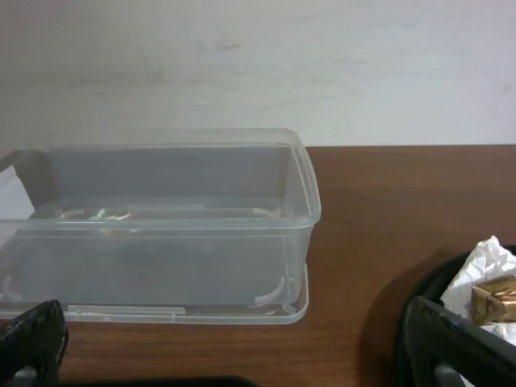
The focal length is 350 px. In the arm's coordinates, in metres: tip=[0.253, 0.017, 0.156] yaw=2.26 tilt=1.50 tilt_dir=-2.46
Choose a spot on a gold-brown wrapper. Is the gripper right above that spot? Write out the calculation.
Gold-brown wrapper: pixel (506, 300)
Going straight down, the gripper lands: below the image
Gap right in the image ≈ 0.204 m
Gap up in the image ≈ 0.125 m
Image right, in the arm's axes = (cos(yaw), sin(yaw)) = (cos(2.26), sin(2.26)) = (-0.636, 0.772)
Image up, in the arm's axes = (-sin(yaw), cos(yaw)) = (-0.772, -0.636)
Move = gap right × image right + gap up × image up = 0.204 × (-0.636, 0.772) + 0.125 × (-0.772, -0.636) = (-0.226, 0.078) m
Goal = tip + move = (0.253, 0.017) + (-0.226, 0.078) = (0.027, 0.095) m
Length of the move = √((-0.226)² + 0.078²) = 0.239 m
Lined up (within 0.02 m)? 0.239 ≥ 0.02, so no
